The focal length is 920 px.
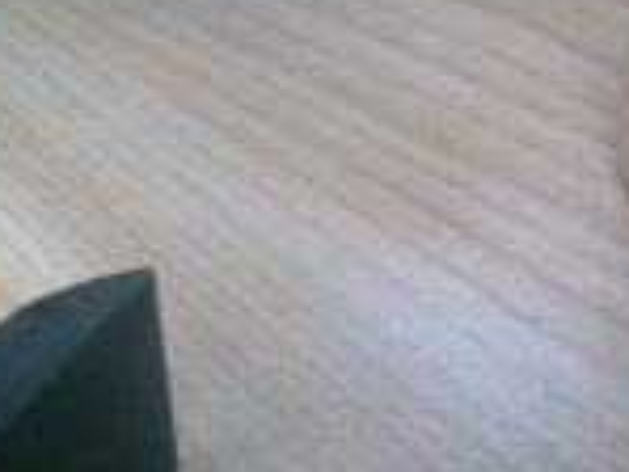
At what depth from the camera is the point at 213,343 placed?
121 mm

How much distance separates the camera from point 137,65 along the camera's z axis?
157 mm

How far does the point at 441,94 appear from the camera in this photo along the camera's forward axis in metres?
0.145

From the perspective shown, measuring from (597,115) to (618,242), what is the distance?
25 millimetres

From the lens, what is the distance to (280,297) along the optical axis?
0.124 metres

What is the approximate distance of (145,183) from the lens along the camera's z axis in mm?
140

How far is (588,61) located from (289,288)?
64mm

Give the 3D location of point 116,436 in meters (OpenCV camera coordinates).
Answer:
(-0.016, 0.017, 0.083)

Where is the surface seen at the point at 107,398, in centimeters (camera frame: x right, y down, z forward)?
(-1.7, 1.4, 8.2)

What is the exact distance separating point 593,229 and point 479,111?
0.094 feet

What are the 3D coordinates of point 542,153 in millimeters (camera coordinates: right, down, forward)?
(34, -12, 135)

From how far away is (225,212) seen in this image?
0.442ft

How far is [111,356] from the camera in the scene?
8.2 cm

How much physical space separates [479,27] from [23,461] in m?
0.110

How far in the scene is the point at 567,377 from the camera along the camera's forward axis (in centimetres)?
11.0

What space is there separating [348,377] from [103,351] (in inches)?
1.60

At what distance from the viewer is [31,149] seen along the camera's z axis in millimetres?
147

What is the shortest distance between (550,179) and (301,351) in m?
0.045
